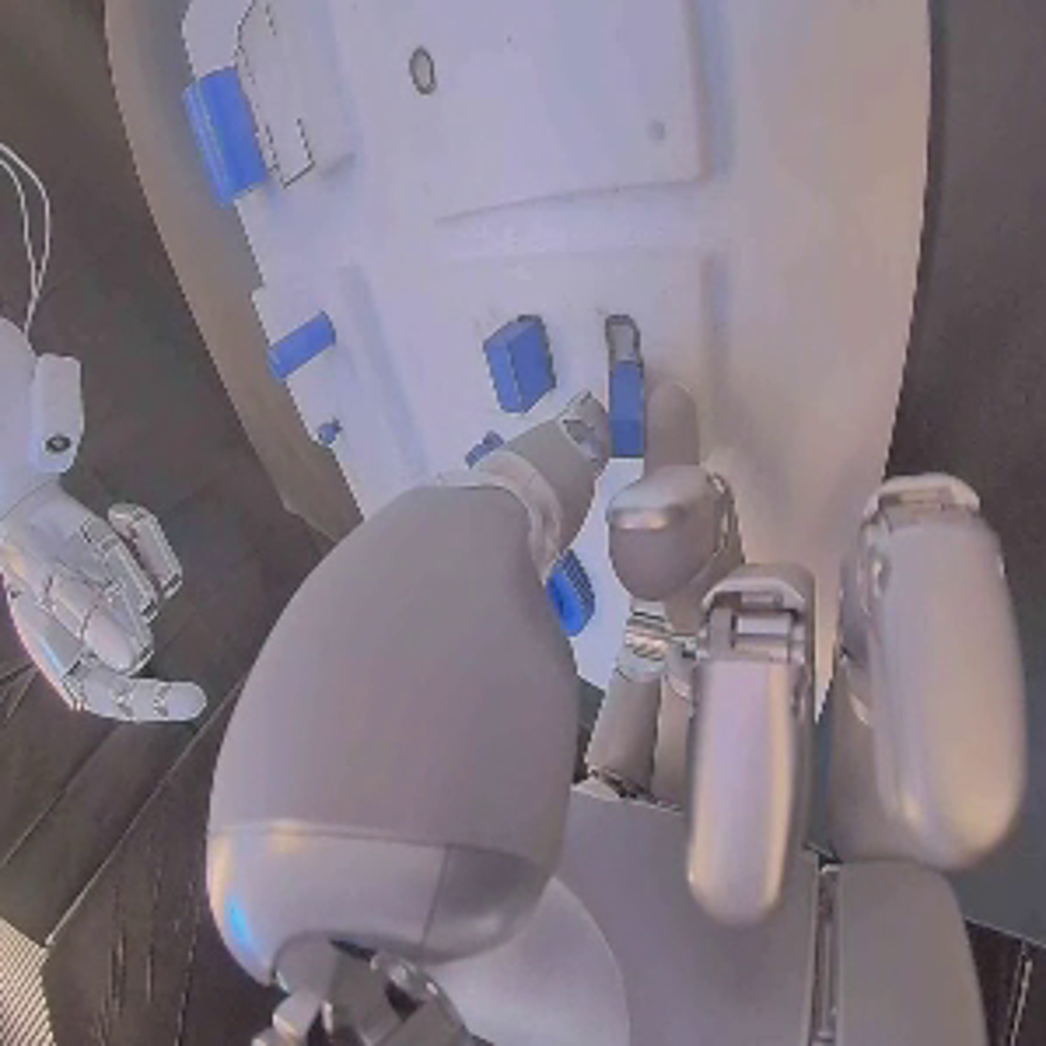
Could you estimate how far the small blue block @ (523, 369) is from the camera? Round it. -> 15 cm
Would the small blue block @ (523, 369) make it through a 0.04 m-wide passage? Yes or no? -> yes
